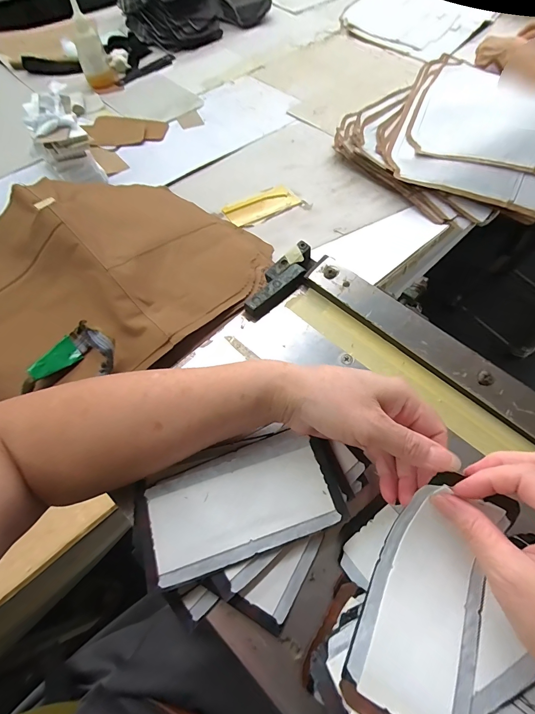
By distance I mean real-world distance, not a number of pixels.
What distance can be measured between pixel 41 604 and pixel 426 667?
17.90 inches

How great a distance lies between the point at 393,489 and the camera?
0.811 ft

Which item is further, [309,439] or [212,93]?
[212,93]

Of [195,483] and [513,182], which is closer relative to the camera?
[195,483]

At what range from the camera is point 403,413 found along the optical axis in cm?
23.0

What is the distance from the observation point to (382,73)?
94.7cm

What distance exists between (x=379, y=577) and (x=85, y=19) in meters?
1.17

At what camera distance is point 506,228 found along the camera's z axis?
1.26 meters

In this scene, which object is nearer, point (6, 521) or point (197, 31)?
point (6, 521)

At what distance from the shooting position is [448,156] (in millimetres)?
634

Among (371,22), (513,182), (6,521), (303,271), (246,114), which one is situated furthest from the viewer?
(371,22)

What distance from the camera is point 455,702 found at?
18.7cm

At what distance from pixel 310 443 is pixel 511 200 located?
23.89 inches

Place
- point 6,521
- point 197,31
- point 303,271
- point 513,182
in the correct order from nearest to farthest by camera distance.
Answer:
point 6,521 < point 303,271 < point 513,182 < point 197,31

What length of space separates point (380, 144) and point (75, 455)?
0.76 metres

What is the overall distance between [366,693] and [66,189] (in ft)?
2.19

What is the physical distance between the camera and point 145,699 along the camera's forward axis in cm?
31.0

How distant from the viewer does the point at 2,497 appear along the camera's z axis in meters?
0.21

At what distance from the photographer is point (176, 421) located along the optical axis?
229 mm

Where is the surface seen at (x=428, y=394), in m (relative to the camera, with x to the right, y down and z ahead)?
(0.155, 0.038, 0.320)

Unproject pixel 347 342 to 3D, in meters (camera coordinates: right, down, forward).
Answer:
(0.083, -0.013, 0.347)

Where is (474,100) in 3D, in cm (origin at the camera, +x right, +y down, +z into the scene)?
(40.0, -48.9, 67.6)

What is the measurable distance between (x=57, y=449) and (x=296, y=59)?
118.6 cm
